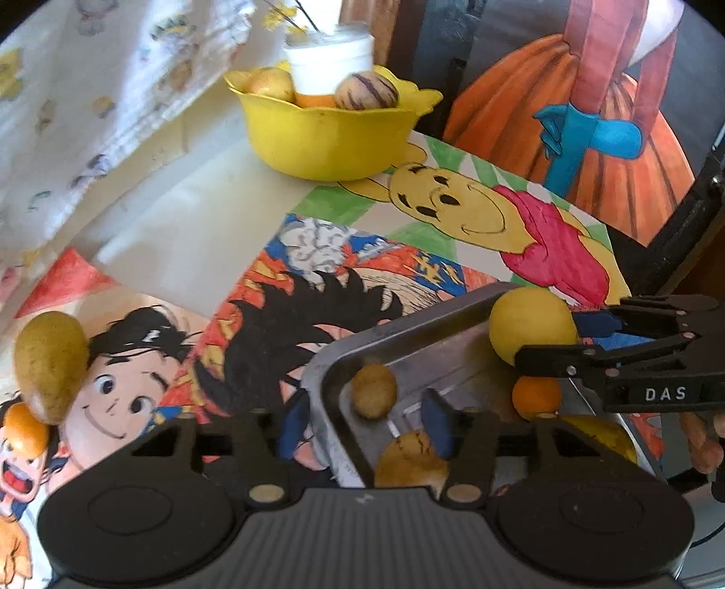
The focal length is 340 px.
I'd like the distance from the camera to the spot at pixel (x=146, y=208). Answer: Close to 25.9 centimetres.
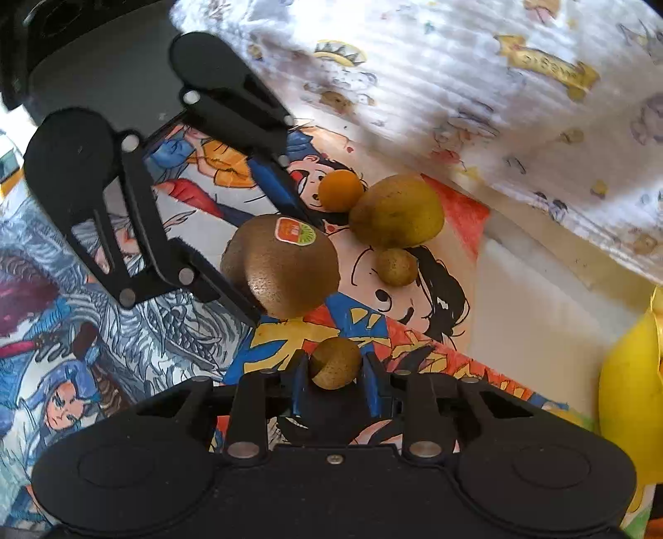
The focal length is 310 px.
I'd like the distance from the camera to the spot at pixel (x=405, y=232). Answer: Close to 20.3 centimetres.
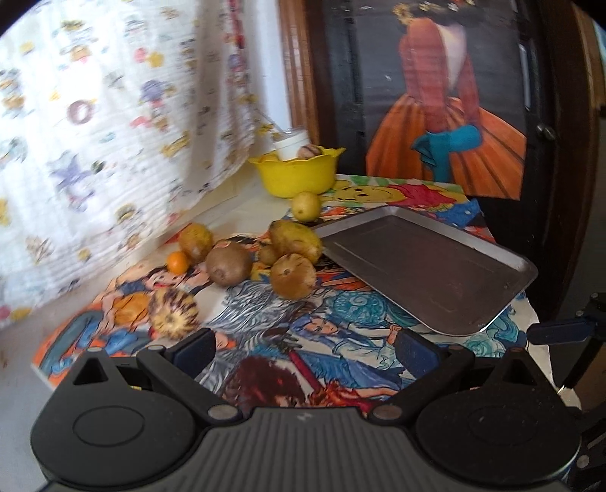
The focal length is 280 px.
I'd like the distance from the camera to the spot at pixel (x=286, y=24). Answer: Close to 55.6 centimetres.
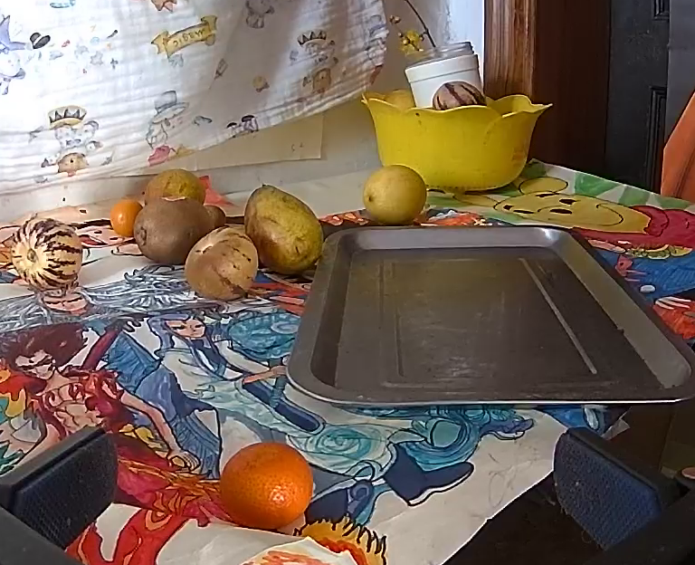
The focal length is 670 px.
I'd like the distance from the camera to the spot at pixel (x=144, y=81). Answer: Close to 58.1 centimetres.
